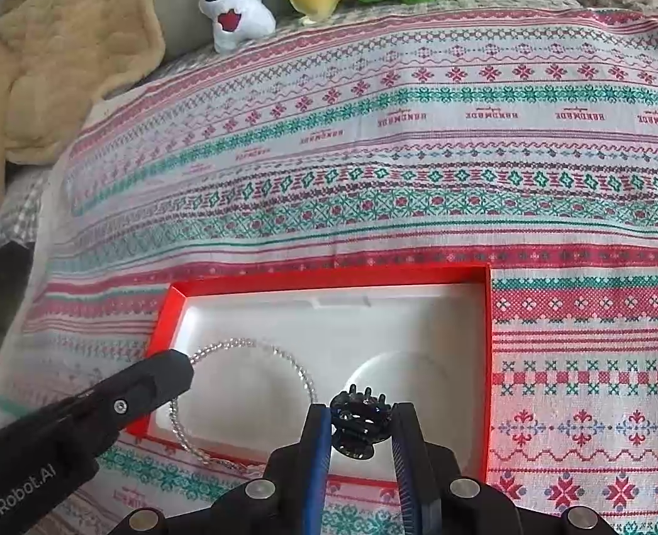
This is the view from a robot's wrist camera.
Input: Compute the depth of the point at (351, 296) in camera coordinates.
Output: The point at (351, 296) sits about 18.4 cm away.
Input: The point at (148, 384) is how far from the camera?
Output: Roughly 12.9 cm.
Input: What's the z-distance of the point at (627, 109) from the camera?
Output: It's roughly 22.0 cm from the lens.
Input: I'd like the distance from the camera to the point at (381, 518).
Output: Maybe 15.5 cm.
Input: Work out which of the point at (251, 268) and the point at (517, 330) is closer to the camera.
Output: Looks like the point at (517, 330).
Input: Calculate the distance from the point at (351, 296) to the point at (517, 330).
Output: Somewhere around 9.0 cm.
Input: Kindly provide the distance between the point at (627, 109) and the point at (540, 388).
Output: Around 23.7 cm, point to point.
